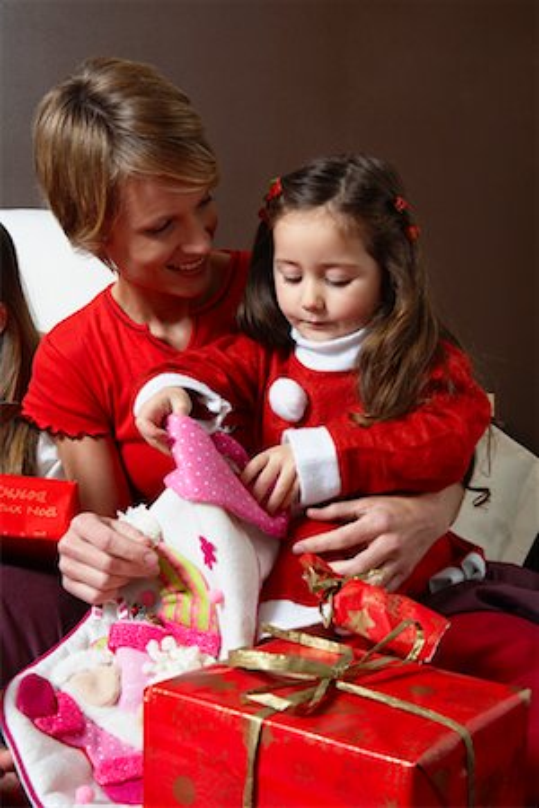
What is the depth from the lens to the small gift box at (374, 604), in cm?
127.5
